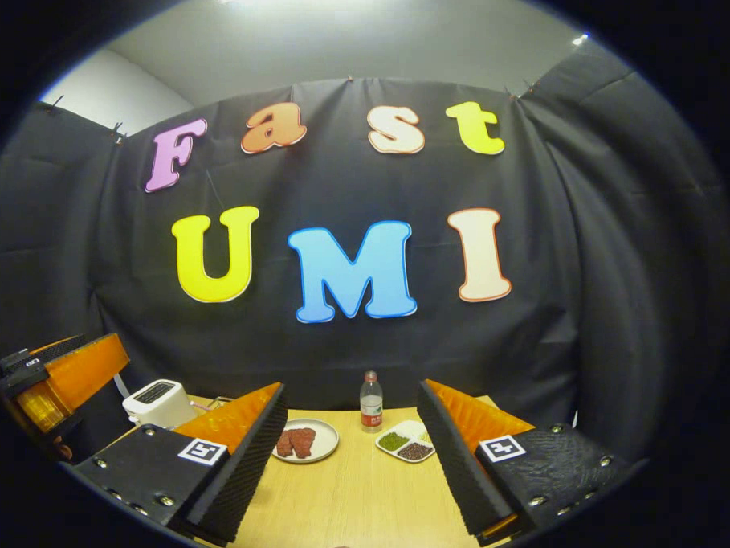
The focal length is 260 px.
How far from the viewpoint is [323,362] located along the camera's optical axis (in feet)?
2.434

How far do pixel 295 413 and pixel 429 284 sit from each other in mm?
641

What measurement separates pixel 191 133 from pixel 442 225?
3.447 feet

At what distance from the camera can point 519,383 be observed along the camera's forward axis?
0.681 metres

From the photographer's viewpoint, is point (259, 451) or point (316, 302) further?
point (316, 302)

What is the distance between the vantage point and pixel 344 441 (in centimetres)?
56.7

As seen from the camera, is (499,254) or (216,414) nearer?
(216,414)

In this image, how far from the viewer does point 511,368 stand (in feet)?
2.300

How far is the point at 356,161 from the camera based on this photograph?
741mm

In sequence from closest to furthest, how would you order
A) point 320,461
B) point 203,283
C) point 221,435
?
point 221,435 < point 320,461 < point 203,283

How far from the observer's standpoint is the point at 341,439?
57.2 centimetres

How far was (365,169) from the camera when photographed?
742 mm

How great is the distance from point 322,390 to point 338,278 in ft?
1.370

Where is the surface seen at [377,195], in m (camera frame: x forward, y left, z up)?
(0.742, -0.039, 0.268)

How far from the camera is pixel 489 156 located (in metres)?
0.744

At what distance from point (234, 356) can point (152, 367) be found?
0.372m

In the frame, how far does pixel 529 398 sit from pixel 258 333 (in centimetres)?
93.8

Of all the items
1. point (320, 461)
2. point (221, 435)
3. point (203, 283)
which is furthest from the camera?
point (203, 283)

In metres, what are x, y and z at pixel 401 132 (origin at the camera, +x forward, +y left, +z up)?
(0.755, -0.132, 0.548)

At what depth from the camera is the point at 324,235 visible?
0.739m

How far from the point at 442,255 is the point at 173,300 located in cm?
89.5

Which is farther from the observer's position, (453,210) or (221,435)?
(453,210)

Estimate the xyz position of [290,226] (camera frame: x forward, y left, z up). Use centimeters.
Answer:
(73.6, 22.2, 16.1)
